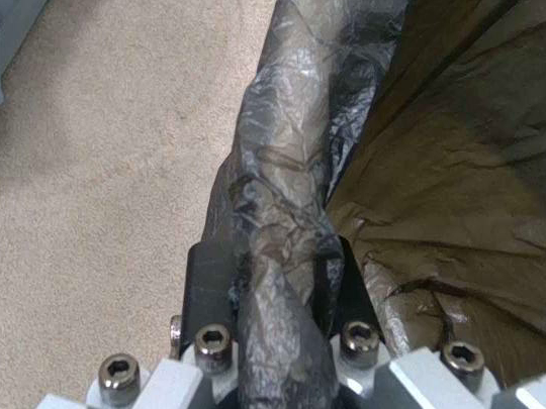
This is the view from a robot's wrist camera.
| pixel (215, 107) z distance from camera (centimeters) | 64.8 |
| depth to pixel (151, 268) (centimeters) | 54.0 |
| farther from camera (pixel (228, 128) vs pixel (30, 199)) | pixel (228, 128) |
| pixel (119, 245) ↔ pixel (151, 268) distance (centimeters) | 4.2 |
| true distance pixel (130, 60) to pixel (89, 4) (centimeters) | 10.6 |
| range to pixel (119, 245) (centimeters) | 54.4 |
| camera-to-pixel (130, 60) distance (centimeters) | 66.0 |
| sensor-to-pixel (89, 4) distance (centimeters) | 69.2 |
